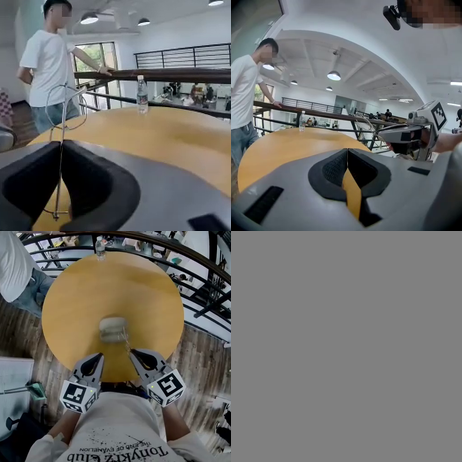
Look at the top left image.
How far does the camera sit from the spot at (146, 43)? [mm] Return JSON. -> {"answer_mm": 6044}
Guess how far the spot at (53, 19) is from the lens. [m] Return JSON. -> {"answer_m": 0.759}
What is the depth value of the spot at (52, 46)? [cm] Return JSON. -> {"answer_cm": 82.8}
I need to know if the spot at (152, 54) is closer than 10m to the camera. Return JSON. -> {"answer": true}
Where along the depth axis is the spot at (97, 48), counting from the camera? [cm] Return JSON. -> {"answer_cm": 533.4}
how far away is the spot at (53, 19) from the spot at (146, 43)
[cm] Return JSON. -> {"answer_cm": 622.7}
